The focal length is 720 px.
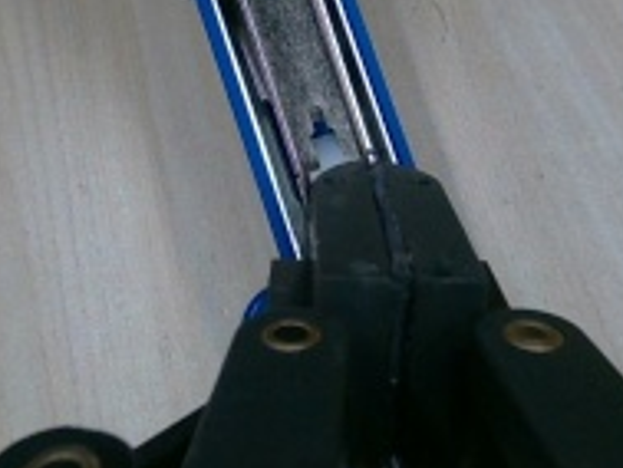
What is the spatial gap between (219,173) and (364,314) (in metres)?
0.090

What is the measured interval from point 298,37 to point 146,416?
0.086m

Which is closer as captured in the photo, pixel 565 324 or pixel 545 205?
pixel 565 324

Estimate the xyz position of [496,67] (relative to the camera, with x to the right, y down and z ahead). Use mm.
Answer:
(43, -39, 165)

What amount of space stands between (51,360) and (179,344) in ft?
0.089

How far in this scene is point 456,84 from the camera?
0.164 m

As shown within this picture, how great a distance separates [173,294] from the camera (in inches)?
6.05

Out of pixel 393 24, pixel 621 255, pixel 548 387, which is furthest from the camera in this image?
pixel 393 24

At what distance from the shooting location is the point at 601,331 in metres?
0.145

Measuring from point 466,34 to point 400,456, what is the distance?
0.114m

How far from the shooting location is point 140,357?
150 mm

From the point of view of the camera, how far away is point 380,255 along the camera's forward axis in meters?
0.080

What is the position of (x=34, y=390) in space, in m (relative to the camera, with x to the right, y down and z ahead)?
(-0.057, 0.032, 0.150)

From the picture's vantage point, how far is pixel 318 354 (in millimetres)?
69

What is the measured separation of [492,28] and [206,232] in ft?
0.273

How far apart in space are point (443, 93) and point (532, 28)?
0.092ft

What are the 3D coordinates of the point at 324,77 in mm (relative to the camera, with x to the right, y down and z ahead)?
(2, -22, 97)

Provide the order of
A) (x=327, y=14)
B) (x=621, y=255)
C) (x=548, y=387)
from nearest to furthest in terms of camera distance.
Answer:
1. (x=548, y=387)
2. (x=327, y=14)
3. (x=621, y=255)

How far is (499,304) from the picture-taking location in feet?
0.267

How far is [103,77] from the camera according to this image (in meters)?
0.171

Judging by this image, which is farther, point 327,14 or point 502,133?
point 502,133

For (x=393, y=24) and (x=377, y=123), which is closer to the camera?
(x=377, y=123)

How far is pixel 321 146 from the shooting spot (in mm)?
97
